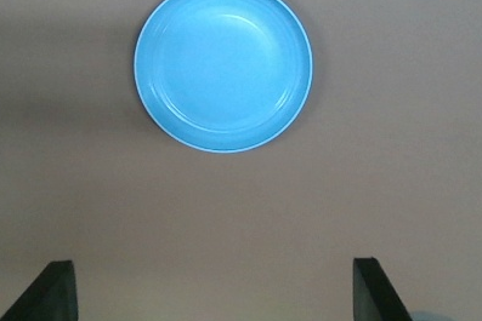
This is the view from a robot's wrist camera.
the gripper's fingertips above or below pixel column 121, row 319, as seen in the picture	above
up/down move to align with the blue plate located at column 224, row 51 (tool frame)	2.6 inches up
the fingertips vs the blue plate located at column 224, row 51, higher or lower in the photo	lower
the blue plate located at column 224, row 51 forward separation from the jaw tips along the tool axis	15.0 inches
